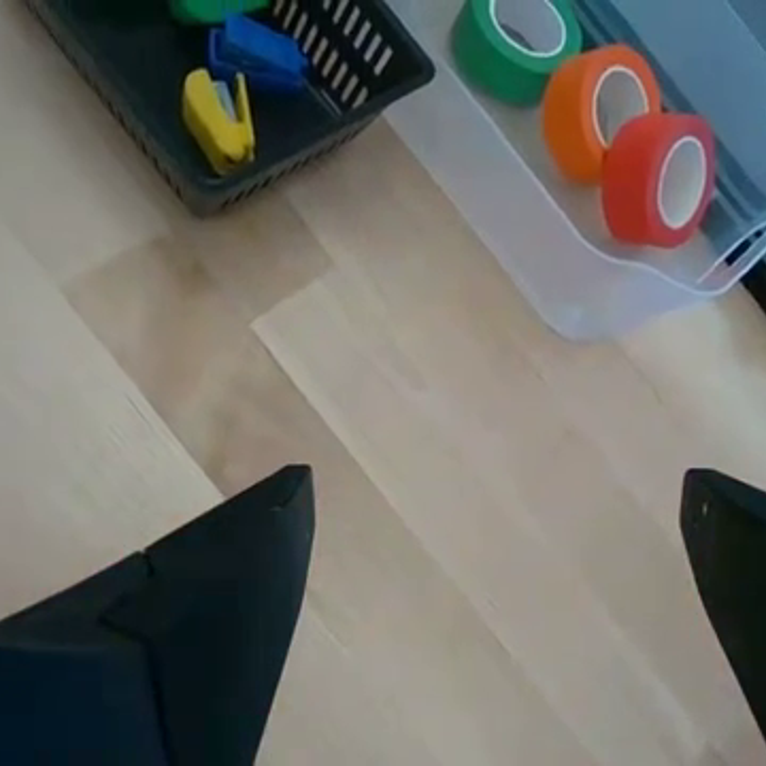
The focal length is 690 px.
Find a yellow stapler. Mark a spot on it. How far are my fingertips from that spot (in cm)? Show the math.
Where the fingertips would meet: pixel (507, 498), depth ≈ 10.9 cm
Yellow stapler: pixel (218, 118), depth ≈ 27.1 cm
Ahead = object depth - fingertip depth = 27.1 - 10.9 = 16.2 cm
Right of the fingertips ≈ -9.8 cm
Down from the fingertips ≈ -12.2 cm
Straight-line distance = sqrt(ahead^2 + right^2 + down^2) = sqrt(16.2^2 + (-9.8)^2 + (-12.2)^2) = 22.5 cm
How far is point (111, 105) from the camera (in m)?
0.258
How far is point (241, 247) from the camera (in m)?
0.280
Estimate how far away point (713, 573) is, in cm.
9.5
